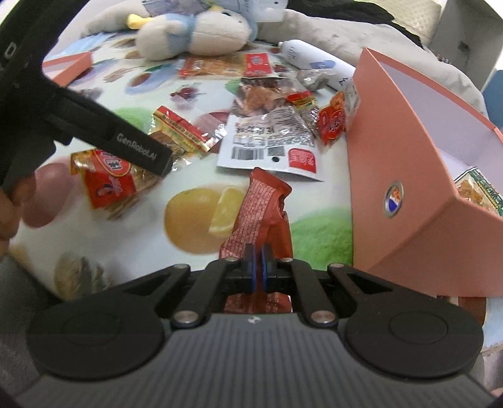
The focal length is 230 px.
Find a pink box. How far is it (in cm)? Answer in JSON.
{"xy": [405, 176], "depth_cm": 13.2}
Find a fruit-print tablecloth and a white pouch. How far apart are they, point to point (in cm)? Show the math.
Fruit-print tablecloth: at (191, 216), depth: about 18.8 cm
White pouch: at (270, 142), depth: about 25.8 cm
Difference in the image plane: about 10.4 cm
Depth difference = 25.8 - 18.8 = 7.0 cm
Total distance = sqrt(difference in the image plane^2 + depth difference^2) = sqrt(10.4^2 + 7.0^2) = 12.5 cm
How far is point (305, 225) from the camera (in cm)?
20.3
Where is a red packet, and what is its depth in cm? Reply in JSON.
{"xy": [263, 207], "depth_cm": 15.4}
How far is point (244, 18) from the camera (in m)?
0.38
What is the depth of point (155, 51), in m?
0.35
